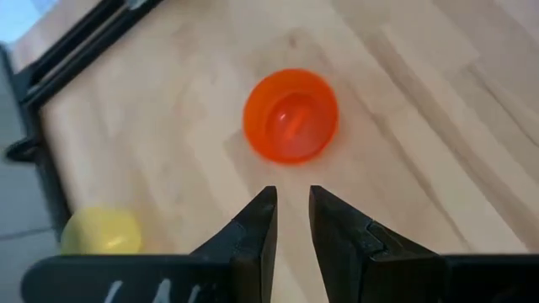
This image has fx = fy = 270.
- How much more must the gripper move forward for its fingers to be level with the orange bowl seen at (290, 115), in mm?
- Close to 273 mm.
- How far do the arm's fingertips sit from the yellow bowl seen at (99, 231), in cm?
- Around 43.2 cm, I'd say.
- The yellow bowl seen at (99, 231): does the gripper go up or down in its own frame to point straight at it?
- The gripper should go down.
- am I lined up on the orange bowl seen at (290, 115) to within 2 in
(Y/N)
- Y
